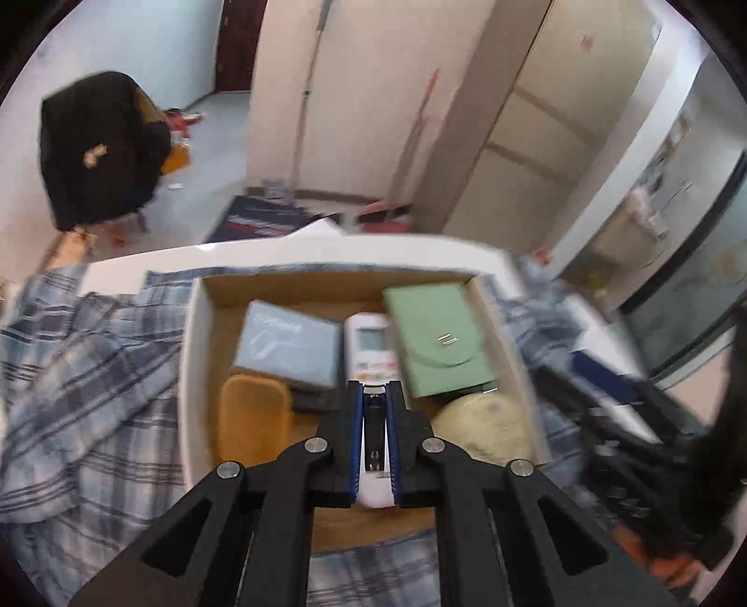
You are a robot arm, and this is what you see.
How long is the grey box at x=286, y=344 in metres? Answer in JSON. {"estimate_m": 0.065}
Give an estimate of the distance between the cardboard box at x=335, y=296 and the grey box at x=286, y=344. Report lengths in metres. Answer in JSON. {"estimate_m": 0.075}
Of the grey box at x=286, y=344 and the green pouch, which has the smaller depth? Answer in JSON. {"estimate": "grey box"}
